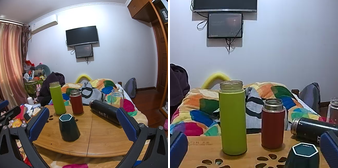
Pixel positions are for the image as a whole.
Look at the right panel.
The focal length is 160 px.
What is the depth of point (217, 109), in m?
0.896
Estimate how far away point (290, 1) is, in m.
1.806
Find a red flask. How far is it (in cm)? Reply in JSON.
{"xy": [273, 127], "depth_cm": 38.9}
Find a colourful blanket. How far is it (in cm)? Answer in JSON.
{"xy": [202, 111], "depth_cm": 85.8}
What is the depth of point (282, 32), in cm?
189.3
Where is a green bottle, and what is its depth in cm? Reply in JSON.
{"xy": [232, 117], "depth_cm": 35.6}
